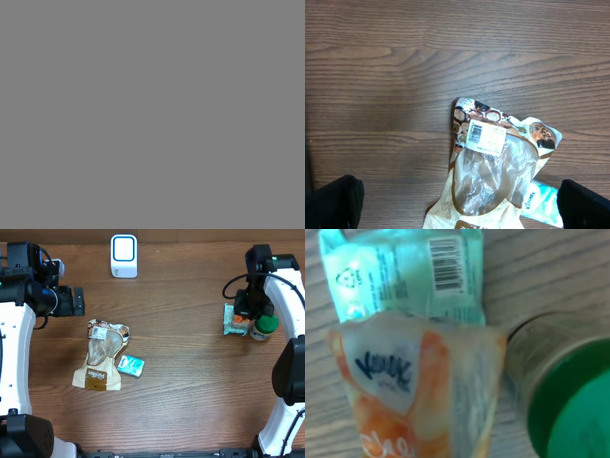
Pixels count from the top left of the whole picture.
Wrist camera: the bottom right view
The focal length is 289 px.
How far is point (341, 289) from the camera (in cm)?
14.0
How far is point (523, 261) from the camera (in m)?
0.158
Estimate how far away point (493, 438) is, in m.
0.199
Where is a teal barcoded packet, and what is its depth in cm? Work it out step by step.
Position in the image: (402, 275)
Edge pixels: (326, 275), (482, 270)
Size in pixels = √((482 − 326)² + (275 − 270)²) = 156 px
True size ≈ 7.7 cm
Depth = focal length × true size ÷ size in pixels = 289 × 7.7 ÷ 156 = 14.3 cm
